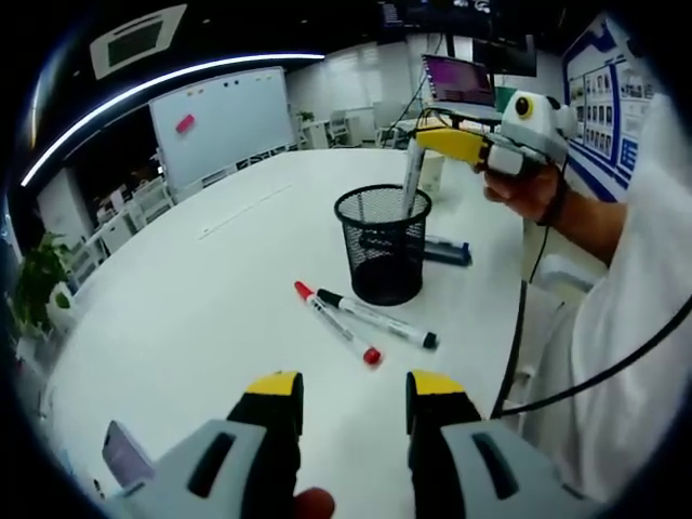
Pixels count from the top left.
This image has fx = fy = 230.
[request] Could you work out the distance between the black-capped marker near (377, 319) and the white table near (216, 292)?
[reply] 23.4 centimetres
[request] Does the dark pointer near (447, 252) fall at a range of less than 40 centimetres from the camera? Return a boolean.
[reply] True
[request] distance the point at (363, 97) and the grey-white marker near (412, 177)
[reply] 532.4 centimetres
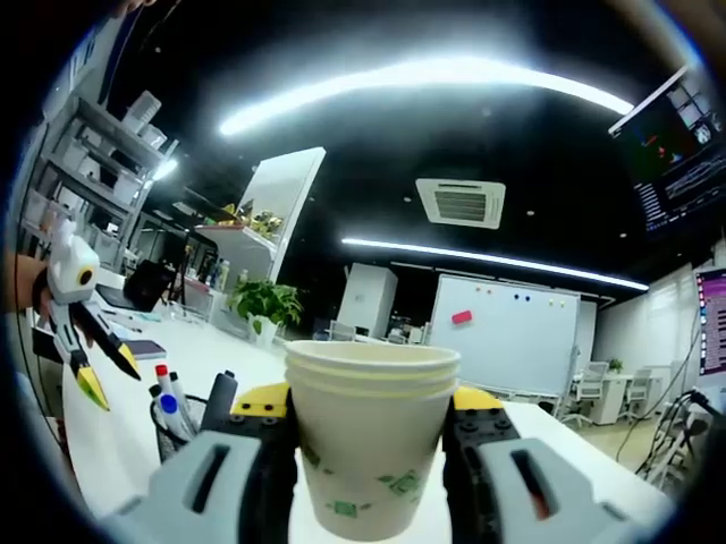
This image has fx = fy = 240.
[request] Could you work out the distance between the paper cups near (370, 436) and the whiteboard near (516, 332)?
[reply] 134.5 centimetres
[request] Does the paper cups near (370, 436) fall at a range of less than 5 centimetres from the camera? Return a boolean.
[reply] False
[request] distance the point at (445, 214) and the point at (524, 277)
[reply] 295.4 centimetres
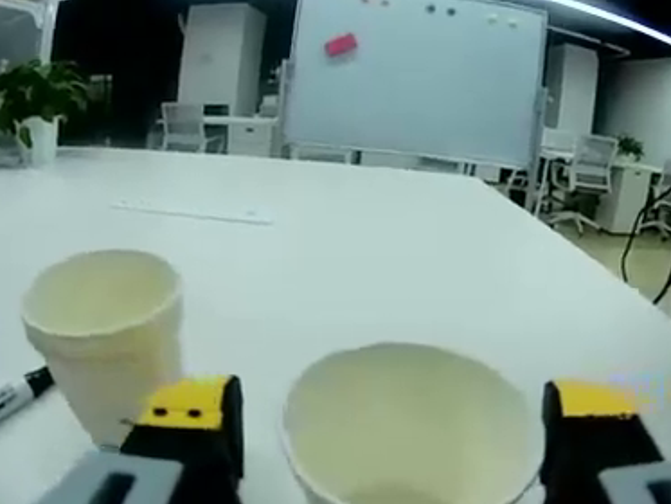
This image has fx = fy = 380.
[request] Could you work out the distance between the paper cup near (394, 476) and the point at (612, 45)?
[reply] 675.6 centimetres
[request] Does the white worktop near (346, 265) fall at a range of less than 20 centimetres from the camera? Return a boolean.
[reply] False
[request] distance the point at (536, 373) and the white worktop near (346, 265)
[reply] 23.1 centimetres
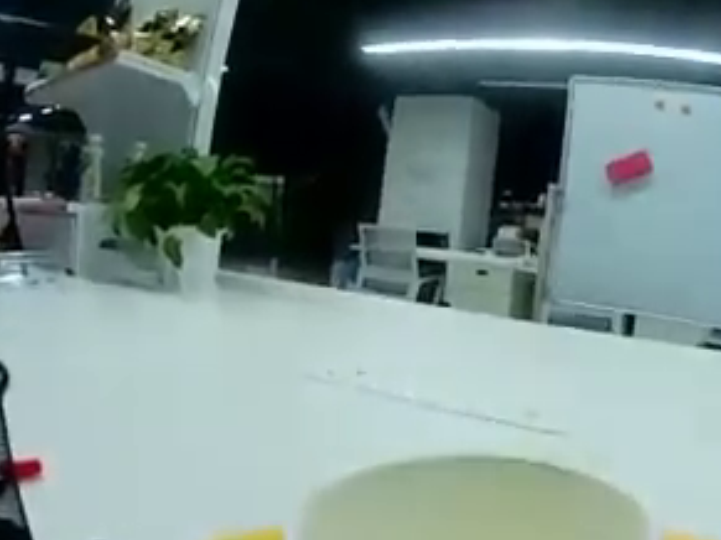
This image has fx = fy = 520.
[request] Could you work out the distance between the point at (55, 400) and the point at (422, 409)?
[reply] 36.3 centimetres
[request] Does the point at (55, 400) fall at a range of less than 60 centimetres from the camera? Return a boolean.
[reply] True
[request] distance the point at (40, 246) and the point at (239, 528)
[reply] 123.8 centimetres
